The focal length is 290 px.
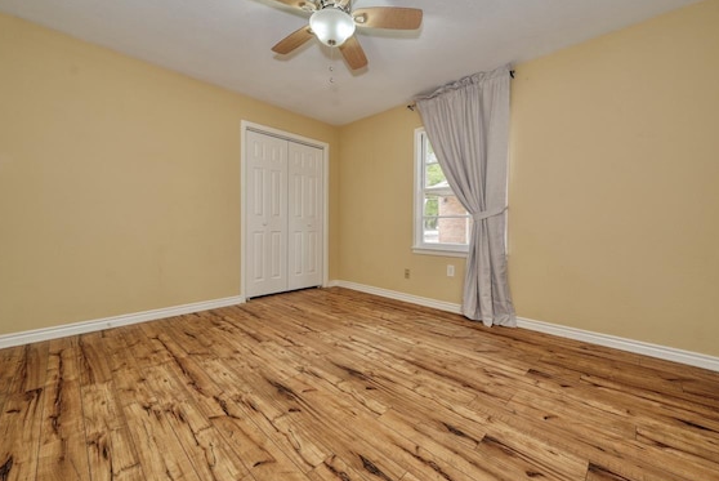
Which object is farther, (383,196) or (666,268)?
(383,196)

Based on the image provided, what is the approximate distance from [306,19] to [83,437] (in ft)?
9.50

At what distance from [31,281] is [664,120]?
16.2 feet

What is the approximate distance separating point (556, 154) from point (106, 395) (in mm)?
3663

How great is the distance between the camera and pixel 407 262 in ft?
12.3

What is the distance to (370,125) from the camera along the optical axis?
409 centimetres

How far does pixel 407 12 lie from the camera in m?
1.72

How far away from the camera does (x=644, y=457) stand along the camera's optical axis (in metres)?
1.28

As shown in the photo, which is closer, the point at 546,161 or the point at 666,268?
the point at 666,268

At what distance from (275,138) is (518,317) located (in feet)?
11.5

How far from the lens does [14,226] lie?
220 cm

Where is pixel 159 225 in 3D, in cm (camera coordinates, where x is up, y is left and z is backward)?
(16, 202, -292)

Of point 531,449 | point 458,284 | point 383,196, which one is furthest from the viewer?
point 383,196

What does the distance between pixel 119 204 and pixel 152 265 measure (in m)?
0.64

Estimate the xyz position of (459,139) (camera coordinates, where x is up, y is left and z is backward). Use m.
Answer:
(1.06, -1.04, -3.08)

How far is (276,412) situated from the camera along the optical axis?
1531mm

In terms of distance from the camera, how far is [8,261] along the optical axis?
2.19 m

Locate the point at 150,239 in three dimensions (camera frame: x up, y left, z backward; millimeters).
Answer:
(19, 2075, -2862)

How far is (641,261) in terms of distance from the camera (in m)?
2.26

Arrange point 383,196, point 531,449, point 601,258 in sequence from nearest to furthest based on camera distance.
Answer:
1. point 531,449
2. point 601,258
3. point 383,196

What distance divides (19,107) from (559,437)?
4.11m

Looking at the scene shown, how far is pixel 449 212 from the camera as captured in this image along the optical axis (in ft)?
11.3

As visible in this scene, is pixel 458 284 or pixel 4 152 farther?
pixel 458 284
